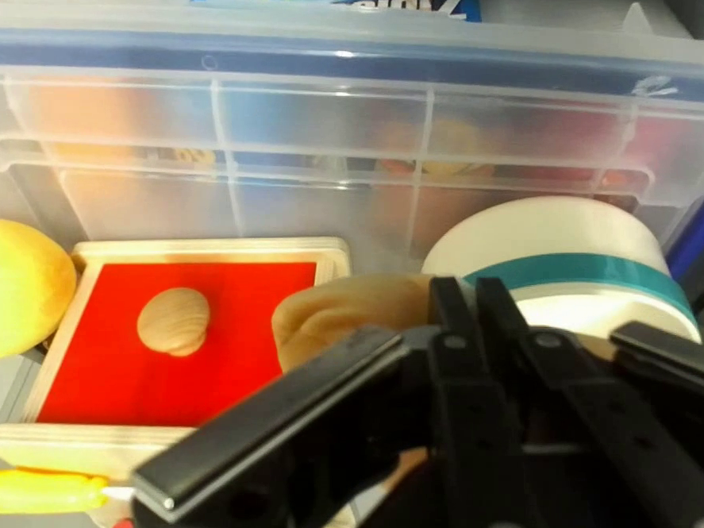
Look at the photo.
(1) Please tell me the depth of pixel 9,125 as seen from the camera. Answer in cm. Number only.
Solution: 25.4
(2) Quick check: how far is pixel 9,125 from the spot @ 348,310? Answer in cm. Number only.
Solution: 18.5
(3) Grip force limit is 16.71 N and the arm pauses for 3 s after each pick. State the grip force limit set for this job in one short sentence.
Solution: The grip force limit is 16.71 N.
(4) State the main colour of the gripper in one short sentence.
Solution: The gripper is mostly black.
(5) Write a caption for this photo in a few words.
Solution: Gripper among objects beside a clear plastic bin
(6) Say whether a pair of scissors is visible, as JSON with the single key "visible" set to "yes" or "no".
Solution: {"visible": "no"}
